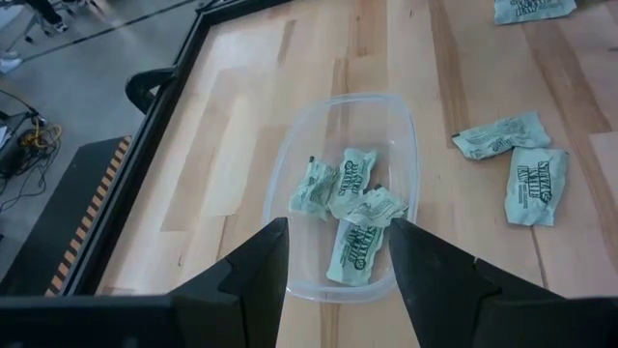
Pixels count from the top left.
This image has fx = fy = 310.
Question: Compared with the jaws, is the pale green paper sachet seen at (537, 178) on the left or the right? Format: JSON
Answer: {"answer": "right"}

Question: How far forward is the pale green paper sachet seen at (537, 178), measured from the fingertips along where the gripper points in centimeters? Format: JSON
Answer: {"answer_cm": 9.0}

